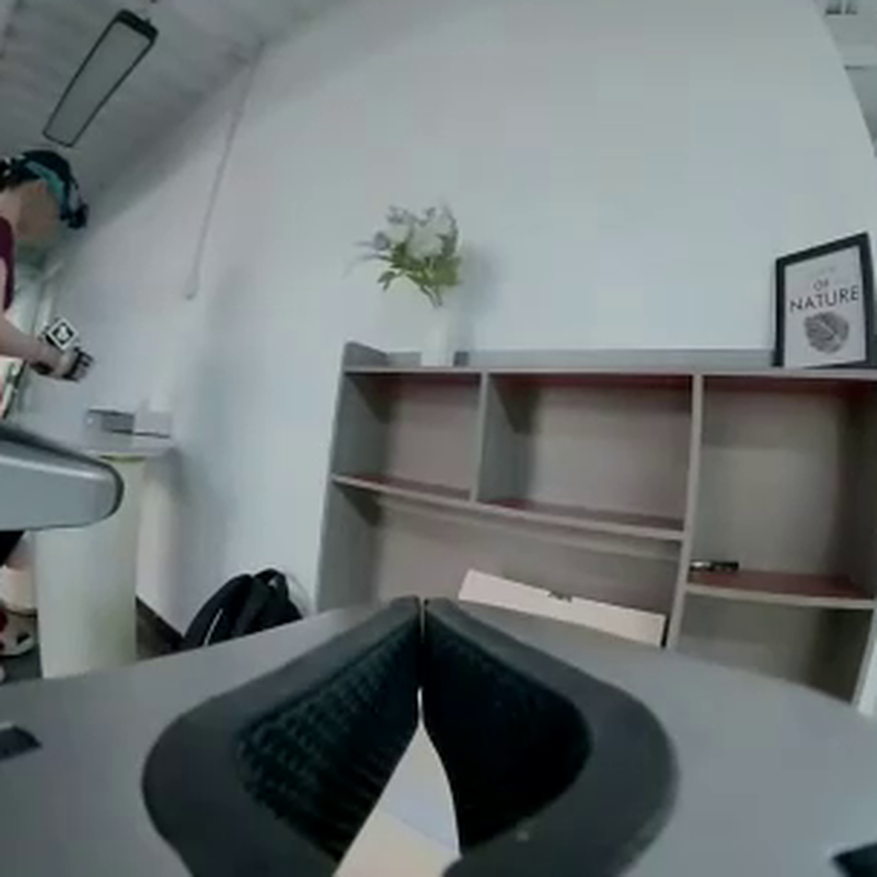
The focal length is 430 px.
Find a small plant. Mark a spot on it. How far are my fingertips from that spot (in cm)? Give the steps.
Where the fingertips would meet: at (394, 587), depth ~ 10.7 cm
Small plant: at (416, 246), depth ~ 78.9 cm
Forward = object depth - fingertip depth = 78.9 - 10.7 = 68.2 cm
Right of the fingertips ~ -0.2 cm
Down from the fingertips ~ -30.8 cm
Total distance = sqrt(forward**2 + right**2 + down**2) = sqrt(68.2**2 + (-0.2)**2 + (-30.8)**2) = 74.8 cm
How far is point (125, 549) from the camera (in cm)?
107.7
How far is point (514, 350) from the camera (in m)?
0.821
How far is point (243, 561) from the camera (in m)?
1.136
